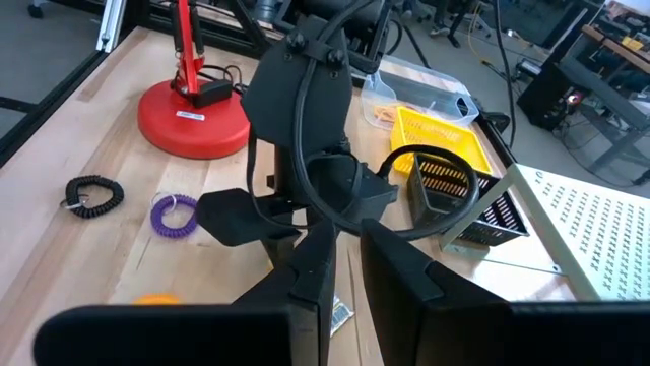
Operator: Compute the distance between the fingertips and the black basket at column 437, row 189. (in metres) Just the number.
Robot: 0.443
